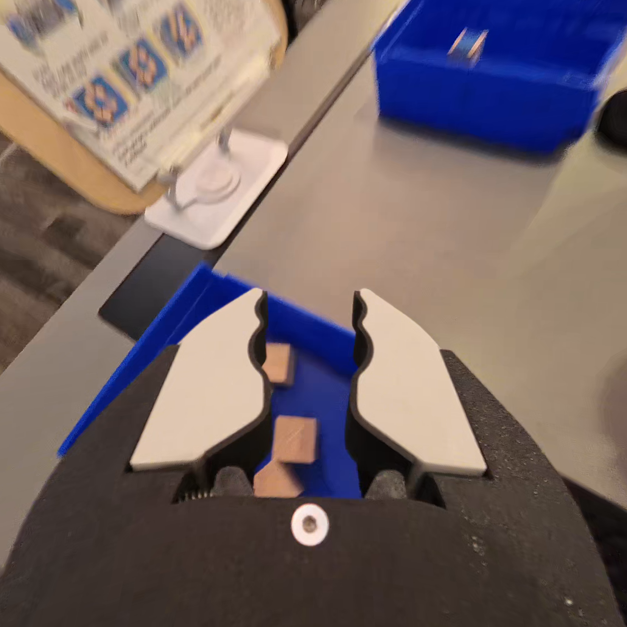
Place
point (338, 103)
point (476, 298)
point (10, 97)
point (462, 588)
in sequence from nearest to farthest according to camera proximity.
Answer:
point (462, 588) → point (10, 97) → point (476, 298) → point (338, 103)

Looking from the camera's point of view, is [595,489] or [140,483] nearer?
[140,483]

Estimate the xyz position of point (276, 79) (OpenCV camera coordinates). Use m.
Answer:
(-0.073, -0.461, 0.592)

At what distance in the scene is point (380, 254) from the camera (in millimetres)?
404

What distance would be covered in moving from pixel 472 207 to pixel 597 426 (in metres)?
0.283

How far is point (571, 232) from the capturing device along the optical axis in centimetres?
37.3

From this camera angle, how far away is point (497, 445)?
0.220 feet

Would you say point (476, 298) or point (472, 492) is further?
point (476, 298)

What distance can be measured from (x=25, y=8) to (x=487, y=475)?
0.403 m

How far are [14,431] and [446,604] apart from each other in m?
0.540

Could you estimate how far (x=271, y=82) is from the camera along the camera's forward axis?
591mm

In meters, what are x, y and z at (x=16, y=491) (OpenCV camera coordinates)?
(-0.349, 0.208, 0.360)

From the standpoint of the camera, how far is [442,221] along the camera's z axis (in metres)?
0.408

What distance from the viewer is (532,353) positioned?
32.7cm

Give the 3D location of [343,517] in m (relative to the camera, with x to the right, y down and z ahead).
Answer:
(0.005, 0.034, 0.051)

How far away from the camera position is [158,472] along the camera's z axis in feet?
0.199

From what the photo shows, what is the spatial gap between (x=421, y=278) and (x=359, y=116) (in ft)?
1.061

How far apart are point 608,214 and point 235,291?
46.0 cm

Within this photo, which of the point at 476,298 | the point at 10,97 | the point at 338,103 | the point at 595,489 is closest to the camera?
the point at 10,97

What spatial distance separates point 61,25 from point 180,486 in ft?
1.218

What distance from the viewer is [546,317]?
33.9cm

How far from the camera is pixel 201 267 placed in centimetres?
31.5
